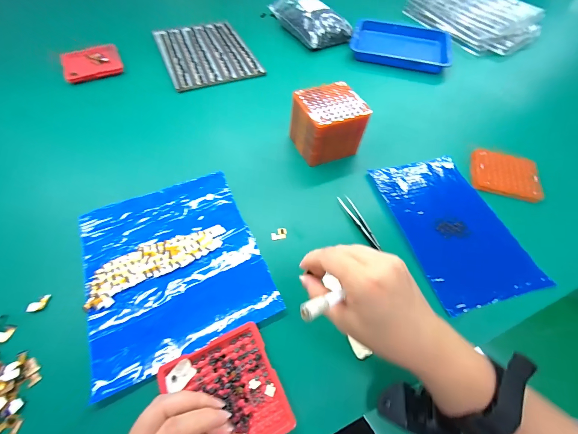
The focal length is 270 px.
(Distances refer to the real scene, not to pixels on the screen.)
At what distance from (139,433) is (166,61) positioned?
0.626m

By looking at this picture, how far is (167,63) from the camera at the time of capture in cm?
56.6

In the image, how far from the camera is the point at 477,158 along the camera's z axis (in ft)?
1.439

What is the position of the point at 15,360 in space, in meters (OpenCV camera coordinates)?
(-0.265, 0.139, 0.265)

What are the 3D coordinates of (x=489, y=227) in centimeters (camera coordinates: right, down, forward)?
(27.5, 1.5, 37.4)

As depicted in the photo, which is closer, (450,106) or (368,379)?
(368,379)

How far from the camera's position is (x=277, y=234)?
1.167 feet

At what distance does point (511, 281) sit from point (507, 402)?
0.617ft

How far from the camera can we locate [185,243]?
1.125 ft

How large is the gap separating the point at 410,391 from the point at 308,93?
15.06 inches

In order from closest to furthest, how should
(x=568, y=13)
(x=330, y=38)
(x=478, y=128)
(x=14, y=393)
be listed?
1. (x=14, y=393)
2. (x=478, y=128)
3. (x=330, y=38)
4. (x=568, y=13)

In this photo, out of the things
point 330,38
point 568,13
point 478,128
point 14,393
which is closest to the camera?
point 14,393

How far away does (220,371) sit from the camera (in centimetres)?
26.7

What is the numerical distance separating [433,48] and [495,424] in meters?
0.729

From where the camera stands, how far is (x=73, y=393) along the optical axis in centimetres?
25.9

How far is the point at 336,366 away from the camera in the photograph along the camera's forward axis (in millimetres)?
277

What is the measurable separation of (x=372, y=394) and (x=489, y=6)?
2.972ft

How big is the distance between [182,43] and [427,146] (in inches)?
22.33

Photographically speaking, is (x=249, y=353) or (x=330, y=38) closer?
(x=249, y=353)

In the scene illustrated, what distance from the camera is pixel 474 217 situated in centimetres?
38.3

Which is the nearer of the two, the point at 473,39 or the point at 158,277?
the point at 158,277

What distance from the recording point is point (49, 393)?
0.255 meters

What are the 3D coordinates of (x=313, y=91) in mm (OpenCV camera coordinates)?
(37, -188, 409)
